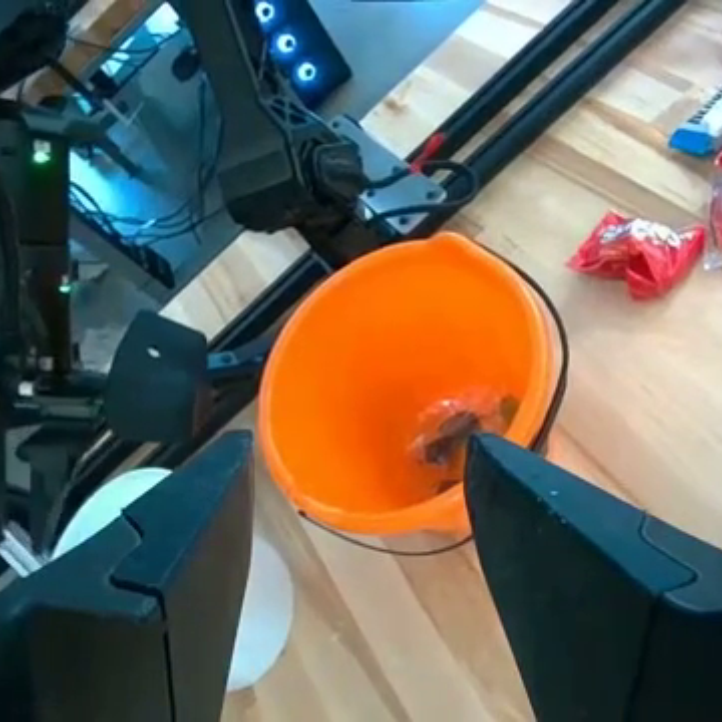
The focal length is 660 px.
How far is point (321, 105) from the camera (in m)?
2.21
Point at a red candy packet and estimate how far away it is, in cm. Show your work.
Pixel: (636, 251)
Edge pixels: (579, 248), (689, 267)
Apparent size = √((689 - 579)² + (267 - 248)²) = 112 px
Physical size ≈ 7.1 cm
Depth = focal length · physical size / apparent size = 660 · 7.1 / 112 = 41.8 cm
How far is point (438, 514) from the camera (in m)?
0.30
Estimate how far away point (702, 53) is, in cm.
49.1
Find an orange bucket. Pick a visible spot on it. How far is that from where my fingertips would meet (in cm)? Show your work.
Where the fingertips would meet: at (378, 467), depth ≈ 10.9 cm
Orange bucket: at (424, 327), depth ≈ 41.4 cm
Forward = object depth - fingertip depth = 41.4 - 10.9 = 30.5 cm
Right of the fingertips ≈ 5.8 cm
Down from the fingertips ≈ -3.6 cm
Distance = √(forward² + right² + down²) = √(30.5² + 5.8² + (-3.6)²) = 31.3 cm
